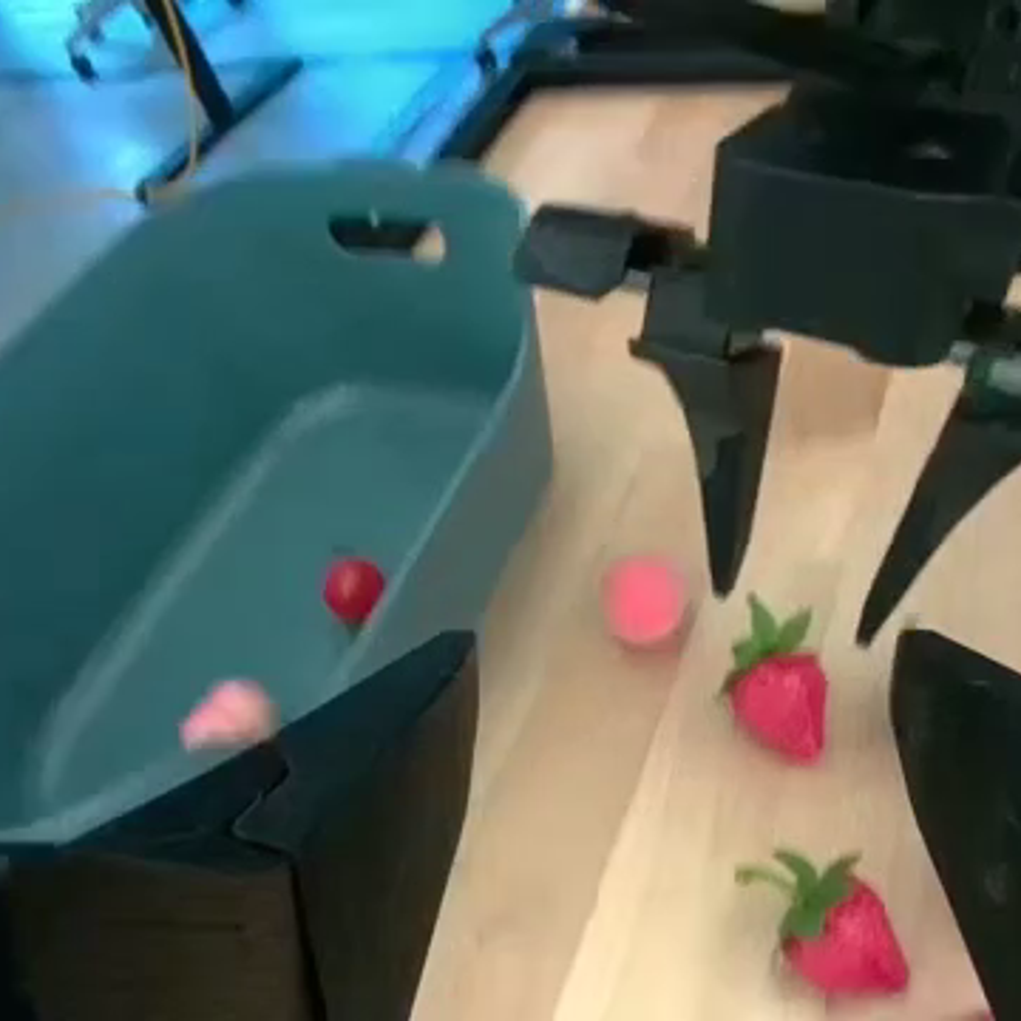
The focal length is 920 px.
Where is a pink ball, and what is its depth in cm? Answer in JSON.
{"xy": [645, 585], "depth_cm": 33.6}
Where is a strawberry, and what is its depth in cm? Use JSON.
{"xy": [840, 948], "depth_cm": 24.2}
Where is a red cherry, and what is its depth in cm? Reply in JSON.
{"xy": [355, 579], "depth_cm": 36.6}
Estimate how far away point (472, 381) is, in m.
0.436
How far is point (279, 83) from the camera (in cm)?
308.0
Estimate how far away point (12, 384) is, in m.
0.347
